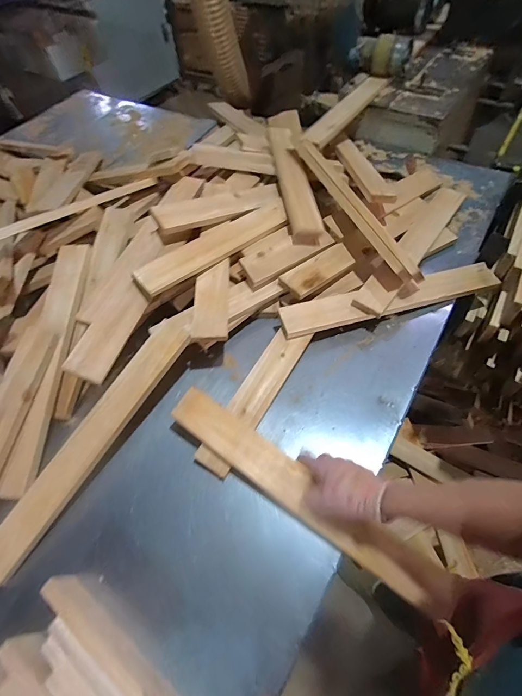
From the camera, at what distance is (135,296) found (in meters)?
0.709

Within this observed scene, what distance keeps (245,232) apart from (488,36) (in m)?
1.495

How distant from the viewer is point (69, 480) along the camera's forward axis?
59.3 centimetres

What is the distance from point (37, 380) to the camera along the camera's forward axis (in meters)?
0.671

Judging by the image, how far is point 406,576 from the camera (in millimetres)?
517

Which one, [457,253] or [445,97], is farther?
[445,97]

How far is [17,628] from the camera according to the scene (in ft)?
1.739

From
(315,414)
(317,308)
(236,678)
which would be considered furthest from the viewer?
(317,308)

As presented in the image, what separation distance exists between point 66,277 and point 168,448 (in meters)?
0.443

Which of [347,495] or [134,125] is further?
[134,125]

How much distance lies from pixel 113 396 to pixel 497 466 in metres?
1.343

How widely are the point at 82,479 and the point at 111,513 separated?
0.077 m

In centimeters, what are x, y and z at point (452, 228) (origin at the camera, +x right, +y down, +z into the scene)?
(52.5, -32.9, 95.5)

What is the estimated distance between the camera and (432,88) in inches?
48.19

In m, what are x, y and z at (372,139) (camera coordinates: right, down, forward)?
(0.401, -0.748, 1.247)

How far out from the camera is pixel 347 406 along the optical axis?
2.250 feet

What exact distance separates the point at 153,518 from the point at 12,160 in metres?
1.397

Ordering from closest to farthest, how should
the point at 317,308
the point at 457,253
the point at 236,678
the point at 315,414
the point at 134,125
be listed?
the point at 236,678
the point at 315,414
the point at 317,308
the point at 457,253
the point at 134,125

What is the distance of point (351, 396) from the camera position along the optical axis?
2.284ft

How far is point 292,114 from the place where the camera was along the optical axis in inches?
53.95

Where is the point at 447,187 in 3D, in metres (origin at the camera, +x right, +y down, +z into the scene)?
(0.571, -0.493, 1.066)

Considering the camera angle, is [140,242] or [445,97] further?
[445,97]

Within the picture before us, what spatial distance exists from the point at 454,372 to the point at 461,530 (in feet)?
2.887
